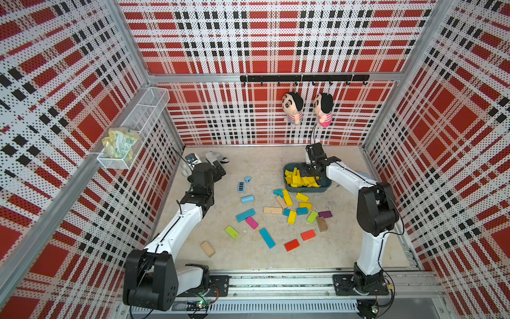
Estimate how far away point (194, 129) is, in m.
1.179
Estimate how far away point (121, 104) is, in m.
0.767
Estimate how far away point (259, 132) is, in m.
1.232
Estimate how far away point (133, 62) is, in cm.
83.8
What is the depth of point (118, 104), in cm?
74.9
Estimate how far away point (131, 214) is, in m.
0.819
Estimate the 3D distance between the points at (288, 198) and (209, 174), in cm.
47.8
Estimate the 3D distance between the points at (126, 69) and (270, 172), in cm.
80.4
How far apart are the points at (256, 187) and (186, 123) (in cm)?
56.1
